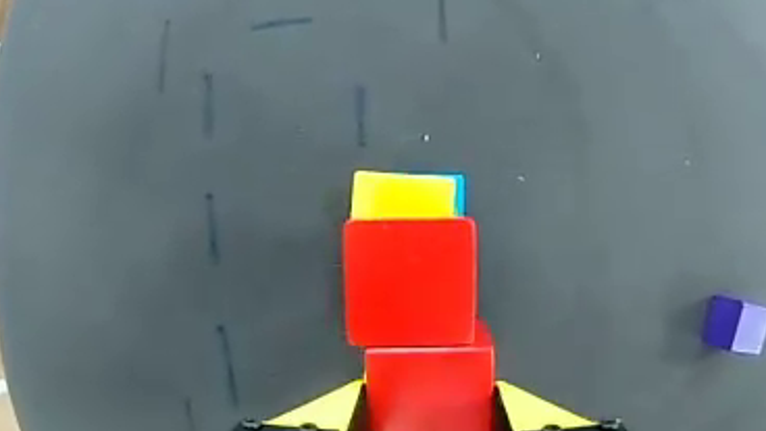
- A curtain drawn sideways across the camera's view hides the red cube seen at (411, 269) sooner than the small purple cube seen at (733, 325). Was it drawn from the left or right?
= left
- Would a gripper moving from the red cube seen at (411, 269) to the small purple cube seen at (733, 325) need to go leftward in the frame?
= no
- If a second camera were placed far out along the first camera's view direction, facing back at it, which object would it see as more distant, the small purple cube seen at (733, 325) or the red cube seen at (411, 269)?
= the red cube
